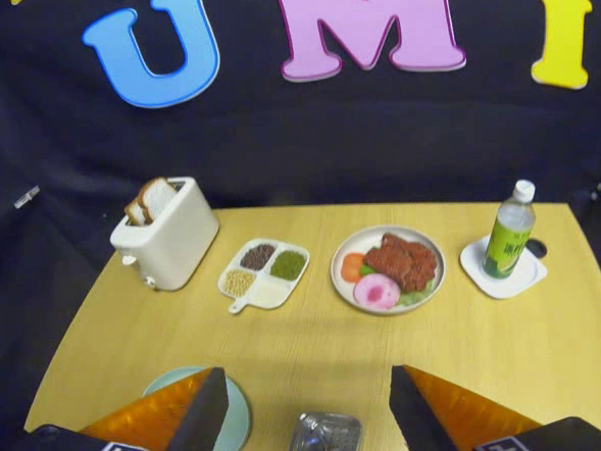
lens-to-point at (118, 212) distance:
1045 mm
farther from camera (the point at (517, 116) vs the point at (395, 437)):
the point at (517, 116)
the point at (495, 259) depth:
450 mm
the point at (163, 14) depth:
512 mm
